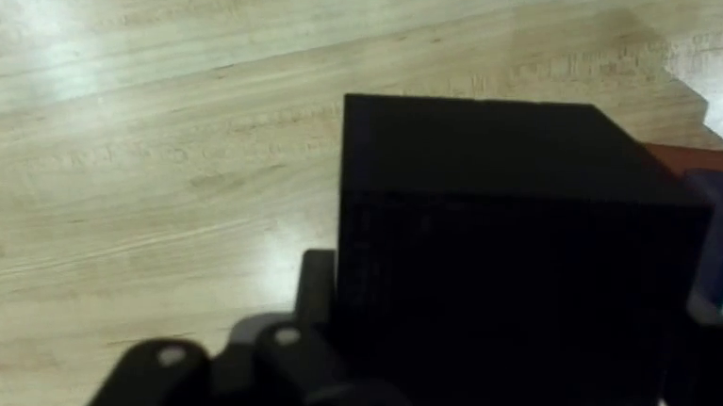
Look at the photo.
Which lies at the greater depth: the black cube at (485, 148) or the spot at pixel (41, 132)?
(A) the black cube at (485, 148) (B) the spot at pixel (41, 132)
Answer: B
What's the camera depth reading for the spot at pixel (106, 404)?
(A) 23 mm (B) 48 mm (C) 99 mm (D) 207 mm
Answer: C
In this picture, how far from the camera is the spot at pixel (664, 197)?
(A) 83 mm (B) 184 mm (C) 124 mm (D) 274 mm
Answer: C
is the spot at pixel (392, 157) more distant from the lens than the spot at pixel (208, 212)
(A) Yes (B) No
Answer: B
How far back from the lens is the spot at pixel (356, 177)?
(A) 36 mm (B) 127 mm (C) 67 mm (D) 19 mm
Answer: B
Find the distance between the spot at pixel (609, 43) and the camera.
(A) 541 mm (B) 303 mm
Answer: B
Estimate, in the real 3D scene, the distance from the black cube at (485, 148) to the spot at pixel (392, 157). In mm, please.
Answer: 21 mm
